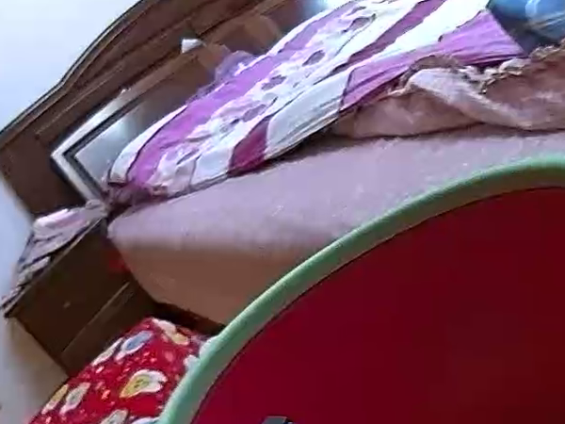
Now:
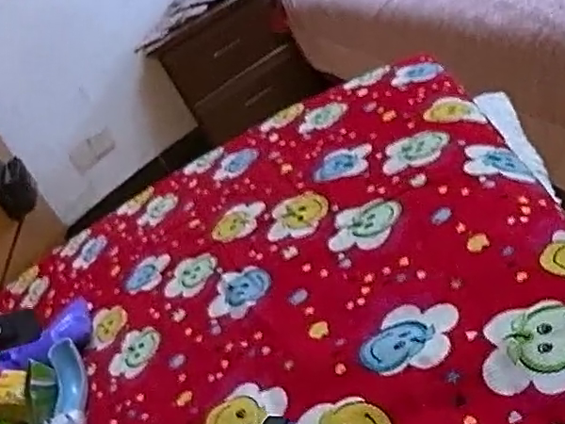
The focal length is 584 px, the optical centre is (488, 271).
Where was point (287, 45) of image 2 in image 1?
[128, 283]
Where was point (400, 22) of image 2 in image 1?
[199, 251]
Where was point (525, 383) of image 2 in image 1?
out of view
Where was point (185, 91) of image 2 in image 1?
[48, 345]
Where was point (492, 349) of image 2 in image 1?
out of view
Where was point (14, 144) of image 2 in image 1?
out of view
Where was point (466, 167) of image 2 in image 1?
out of view
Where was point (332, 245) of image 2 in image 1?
out of view
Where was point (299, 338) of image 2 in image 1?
out of view
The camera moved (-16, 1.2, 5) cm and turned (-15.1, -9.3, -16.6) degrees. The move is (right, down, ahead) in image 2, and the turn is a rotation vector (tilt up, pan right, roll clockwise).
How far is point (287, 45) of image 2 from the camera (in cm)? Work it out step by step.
Same point in image 1: (128, 283)
Lens distortion: too large to triangulate
Depth ≈ 164.6 cm
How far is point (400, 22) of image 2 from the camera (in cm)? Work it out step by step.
Same point in image 1: (199, 251)
Lens distortion: too large to triangulate
Depth ≈ 101.2 cm
